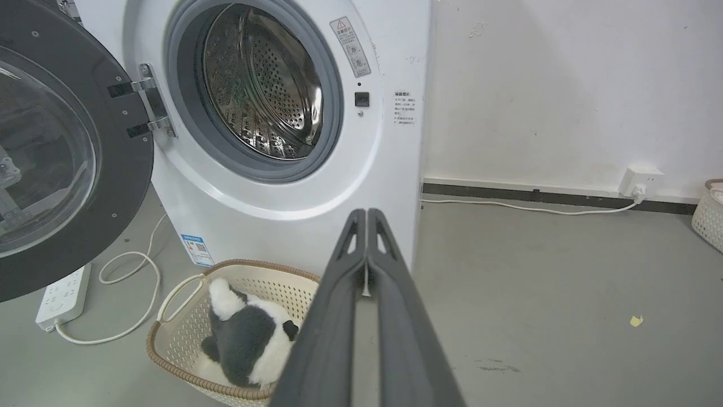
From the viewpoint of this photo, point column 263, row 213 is 60.2 centimeters away.
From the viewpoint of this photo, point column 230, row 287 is 56.8 centimeters away.
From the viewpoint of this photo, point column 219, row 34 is 53.1 centimeters away.
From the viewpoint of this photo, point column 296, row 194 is 56.3 centimeters away.
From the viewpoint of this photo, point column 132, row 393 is 52.5 centimeters away.
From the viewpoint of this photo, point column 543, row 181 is 95.3 centimeters away.
